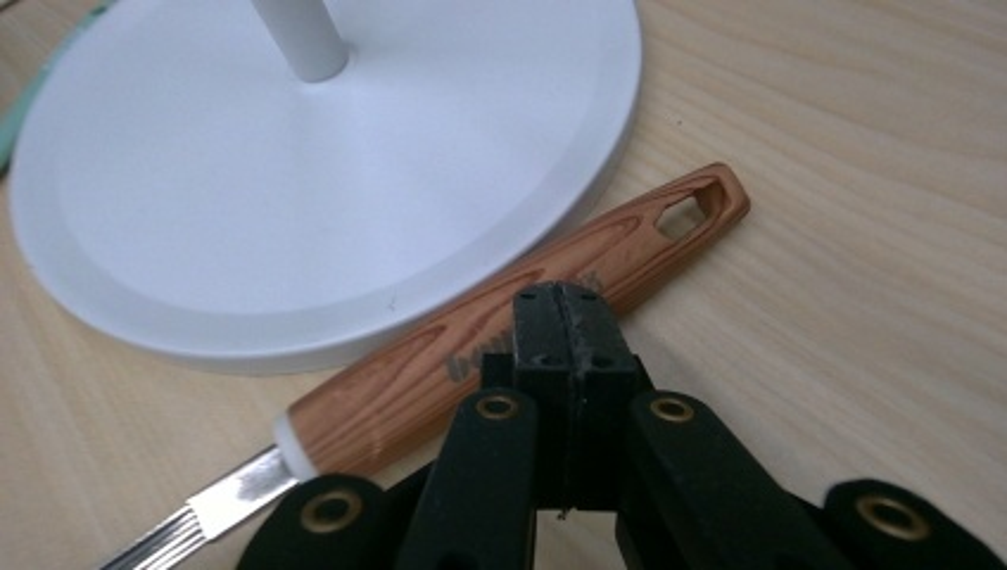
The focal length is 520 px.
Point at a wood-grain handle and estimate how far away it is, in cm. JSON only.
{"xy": [376, 412], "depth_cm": 11.2}
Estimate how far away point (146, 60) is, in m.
0.188
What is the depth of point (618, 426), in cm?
7.4
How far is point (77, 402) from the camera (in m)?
0.139
